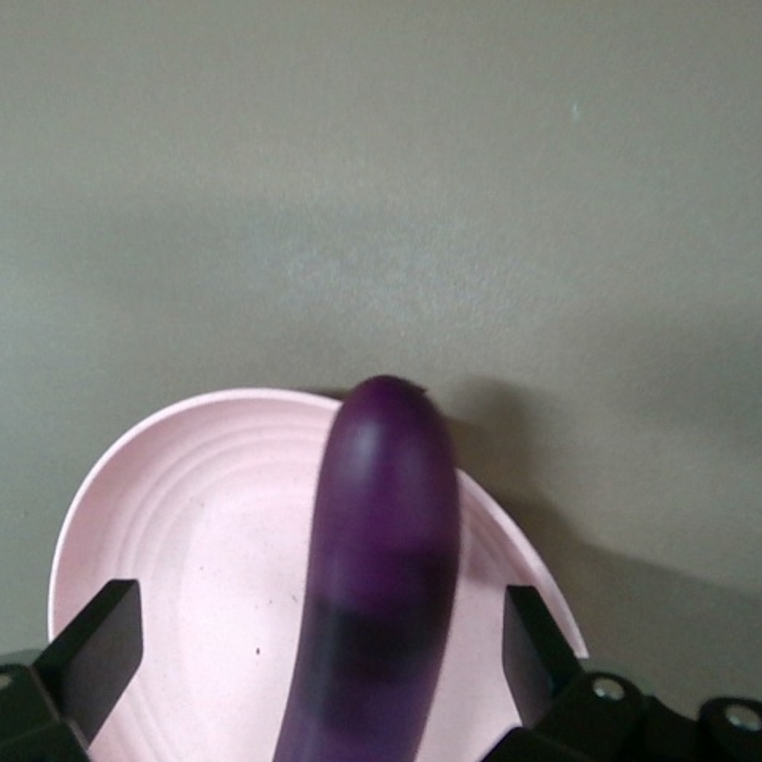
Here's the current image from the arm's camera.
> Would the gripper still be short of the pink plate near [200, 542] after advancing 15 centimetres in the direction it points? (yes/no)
no
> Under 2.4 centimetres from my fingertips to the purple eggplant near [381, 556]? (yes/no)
no
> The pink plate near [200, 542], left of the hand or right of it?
left
